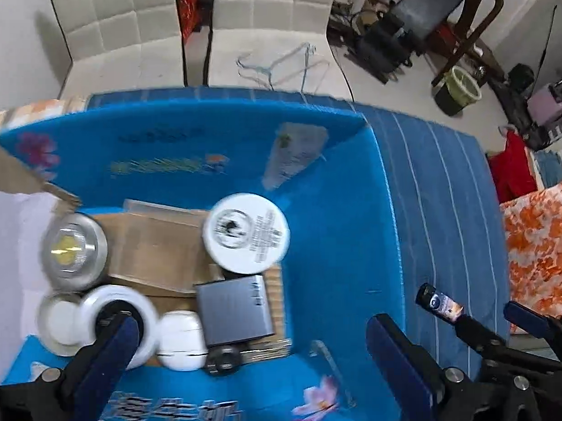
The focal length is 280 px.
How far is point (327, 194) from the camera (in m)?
0.220
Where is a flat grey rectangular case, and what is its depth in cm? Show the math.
Pixel: (232, 311)
Endpoints: (199, 317), (268, 305)
Apparent size = sqrt((268 - 199)^2 + (317 - 305)^2) = 70 px
Physical size ≈ 5.7 cm
Depth = focal length * physical size / apparent size = 280 * 5.7 / 70 = 22.8 cm
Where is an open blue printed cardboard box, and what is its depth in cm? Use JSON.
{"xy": [344, 215], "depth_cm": 20.3}
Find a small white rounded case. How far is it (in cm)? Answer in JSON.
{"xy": [183, 340], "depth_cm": 22.1}
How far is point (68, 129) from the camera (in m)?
0.176
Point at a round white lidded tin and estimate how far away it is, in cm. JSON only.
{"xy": [246, 234], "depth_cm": 22.5}
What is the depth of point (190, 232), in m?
0.251
